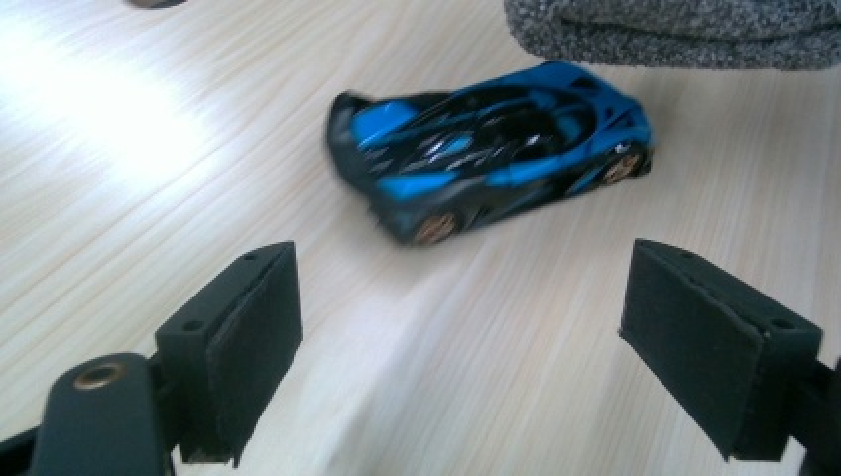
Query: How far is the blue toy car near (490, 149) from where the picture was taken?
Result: Approximately 0.174 m
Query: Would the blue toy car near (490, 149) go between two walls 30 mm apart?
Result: No
